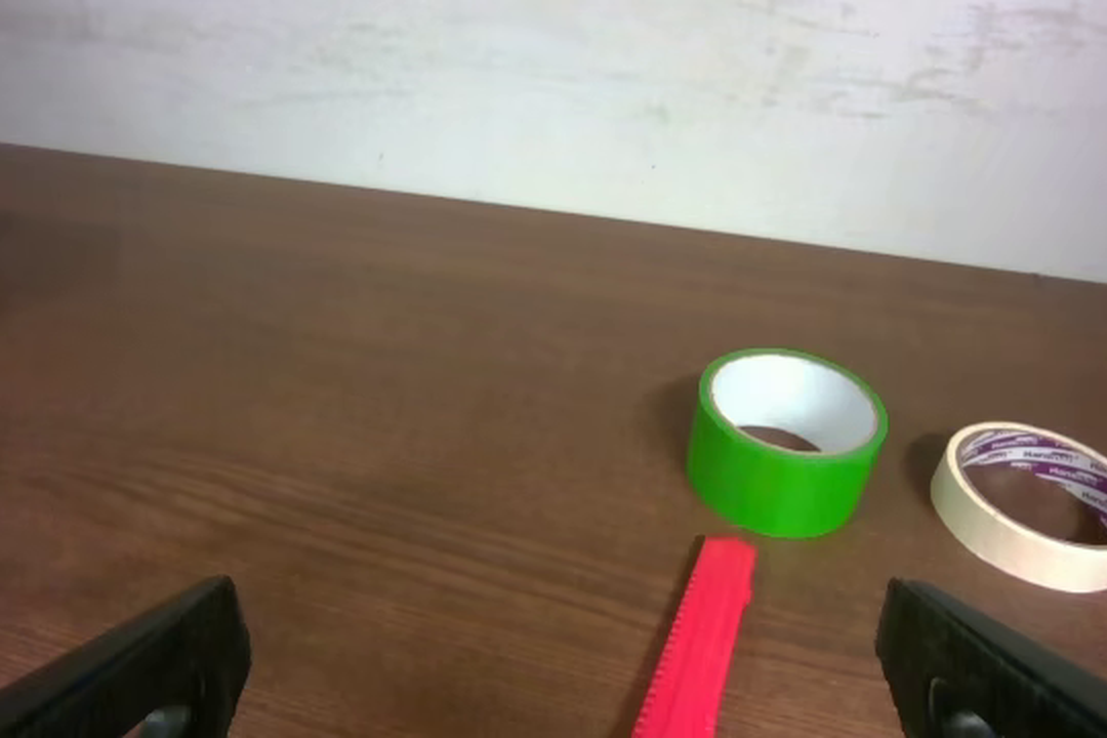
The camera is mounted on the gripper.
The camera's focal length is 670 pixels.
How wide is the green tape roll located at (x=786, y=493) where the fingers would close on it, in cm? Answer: About 8.0 cm, judging by the image.
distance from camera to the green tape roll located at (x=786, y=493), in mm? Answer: Looks like 302 mm.
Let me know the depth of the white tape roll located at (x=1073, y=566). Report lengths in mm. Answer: Around 288 mm.
